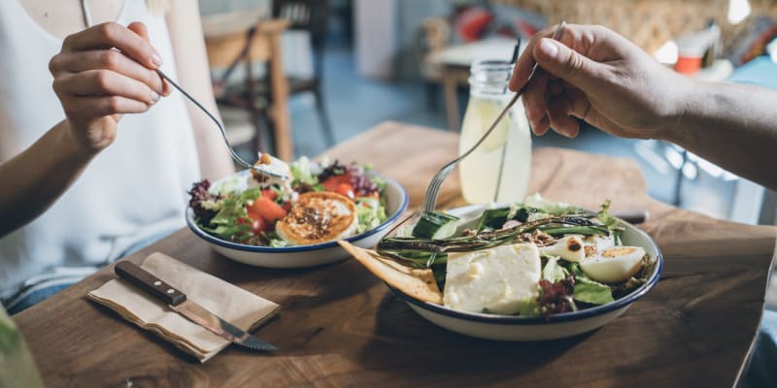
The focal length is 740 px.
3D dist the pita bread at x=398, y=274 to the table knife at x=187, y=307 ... 181 mm
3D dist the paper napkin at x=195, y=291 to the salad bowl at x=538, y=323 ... 297 mm
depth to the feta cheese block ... 571 mm
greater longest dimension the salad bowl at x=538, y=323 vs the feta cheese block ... the salad bowl
